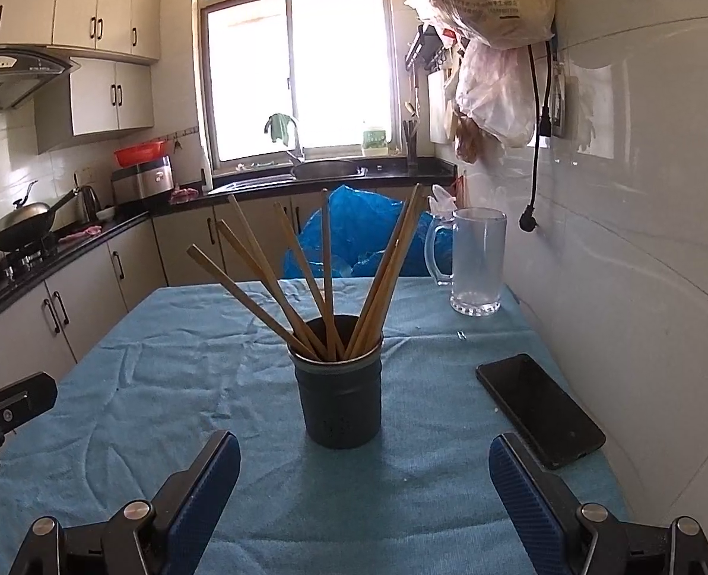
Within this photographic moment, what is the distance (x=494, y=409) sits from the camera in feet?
1.116

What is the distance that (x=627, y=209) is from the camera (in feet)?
1.252

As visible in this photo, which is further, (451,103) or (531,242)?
(451,103)

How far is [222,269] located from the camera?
1692mm

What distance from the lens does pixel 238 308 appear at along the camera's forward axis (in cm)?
59.3

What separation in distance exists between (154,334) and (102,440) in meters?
0.240

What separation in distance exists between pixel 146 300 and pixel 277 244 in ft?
3.264

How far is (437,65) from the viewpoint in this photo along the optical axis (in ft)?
4.851

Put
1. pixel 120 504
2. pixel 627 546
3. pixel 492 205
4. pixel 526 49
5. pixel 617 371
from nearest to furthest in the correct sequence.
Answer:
1. pixel 627 546
2. pixel 120 504
3. pixel 617 371
4. pixel 526 49
5. pixel 492 205

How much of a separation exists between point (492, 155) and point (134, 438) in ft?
3.453

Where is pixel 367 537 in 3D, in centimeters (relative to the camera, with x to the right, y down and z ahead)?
(0.9, 18.3, 22.3)

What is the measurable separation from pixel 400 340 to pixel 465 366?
96 millimetres

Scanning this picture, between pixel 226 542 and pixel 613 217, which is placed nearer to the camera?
pixel 226 542

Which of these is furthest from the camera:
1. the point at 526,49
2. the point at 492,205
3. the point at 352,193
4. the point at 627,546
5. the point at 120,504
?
the point at 492,205

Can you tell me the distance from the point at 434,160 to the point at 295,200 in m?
0.814

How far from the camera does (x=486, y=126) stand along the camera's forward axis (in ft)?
2.175

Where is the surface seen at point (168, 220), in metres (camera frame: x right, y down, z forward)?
(-0.900, -0.350, 1.597)

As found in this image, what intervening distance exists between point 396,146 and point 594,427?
195.8 cm

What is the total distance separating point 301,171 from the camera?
1.656 m

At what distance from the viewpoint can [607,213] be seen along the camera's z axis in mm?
433

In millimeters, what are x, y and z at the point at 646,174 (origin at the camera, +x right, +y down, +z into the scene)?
(358, -157, 329)

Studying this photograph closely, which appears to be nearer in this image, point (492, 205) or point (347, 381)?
point (347, 381)

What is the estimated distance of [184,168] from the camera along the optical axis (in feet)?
6.594
